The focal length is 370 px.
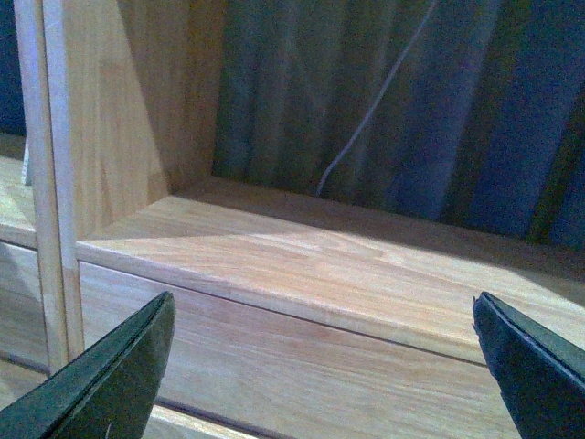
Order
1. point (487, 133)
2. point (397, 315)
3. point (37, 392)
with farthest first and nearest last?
1. point (487, 133)
2. point (397, 315)
3. point (37, 392)

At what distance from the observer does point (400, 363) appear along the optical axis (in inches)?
11.90

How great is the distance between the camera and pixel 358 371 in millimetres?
313

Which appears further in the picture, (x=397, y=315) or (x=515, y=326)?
(x=397, y=315)

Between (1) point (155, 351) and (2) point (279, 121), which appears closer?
(1) point (155, 351)

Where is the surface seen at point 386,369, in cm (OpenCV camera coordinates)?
(7.9, 12.3, 30.7)

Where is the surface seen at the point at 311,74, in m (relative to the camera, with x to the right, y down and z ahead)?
(0.031, -0.250, 0.610)

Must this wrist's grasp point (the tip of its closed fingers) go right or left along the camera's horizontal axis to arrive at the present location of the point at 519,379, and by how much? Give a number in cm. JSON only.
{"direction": "right", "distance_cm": 4.4}

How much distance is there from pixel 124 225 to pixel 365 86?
429 millimetres

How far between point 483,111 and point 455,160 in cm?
8.5

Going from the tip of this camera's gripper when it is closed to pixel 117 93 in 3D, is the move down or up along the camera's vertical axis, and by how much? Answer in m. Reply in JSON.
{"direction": "up", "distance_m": 0.140}

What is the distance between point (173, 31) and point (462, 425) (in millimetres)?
477

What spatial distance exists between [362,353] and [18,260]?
1.084 feet

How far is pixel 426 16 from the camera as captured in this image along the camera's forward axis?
1.773ft

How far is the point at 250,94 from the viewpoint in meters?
0.640

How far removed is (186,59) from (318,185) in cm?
31.3

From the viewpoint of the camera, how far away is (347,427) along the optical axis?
335 mm

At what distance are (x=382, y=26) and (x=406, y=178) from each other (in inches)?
9.60

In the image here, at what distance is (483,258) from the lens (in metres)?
0.475

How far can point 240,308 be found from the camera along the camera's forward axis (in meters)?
0.316

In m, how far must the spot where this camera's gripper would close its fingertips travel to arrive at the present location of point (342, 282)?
0.250

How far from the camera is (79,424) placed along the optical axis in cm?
6.3

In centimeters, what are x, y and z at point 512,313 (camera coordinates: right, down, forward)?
(5.3, 2.2, 8.7)

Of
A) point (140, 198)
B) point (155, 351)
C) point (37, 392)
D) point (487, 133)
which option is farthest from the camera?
point (487, 133)

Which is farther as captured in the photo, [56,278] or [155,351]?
[56,278]

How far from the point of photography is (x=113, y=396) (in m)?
0.072

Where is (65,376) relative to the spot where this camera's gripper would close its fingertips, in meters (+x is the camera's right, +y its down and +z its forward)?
(-0.051, 0.006, -0.033)
